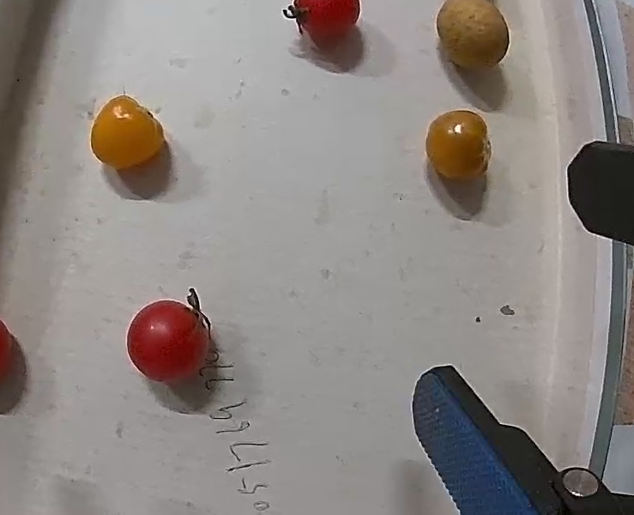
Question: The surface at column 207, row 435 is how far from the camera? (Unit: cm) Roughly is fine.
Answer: It's roughly 15 centimetres from the lens.

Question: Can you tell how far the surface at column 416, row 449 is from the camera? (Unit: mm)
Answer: I'd say 163 millimetres.

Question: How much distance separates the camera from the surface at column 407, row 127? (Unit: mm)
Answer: Its depth is about 175 millimetres.

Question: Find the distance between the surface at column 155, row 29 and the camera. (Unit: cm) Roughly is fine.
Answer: About 17 centimetres from the camera.

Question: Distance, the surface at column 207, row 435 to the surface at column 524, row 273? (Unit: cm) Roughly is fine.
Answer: Roughly 12 centimetres.

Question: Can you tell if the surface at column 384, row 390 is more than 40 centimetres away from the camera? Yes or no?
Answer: no

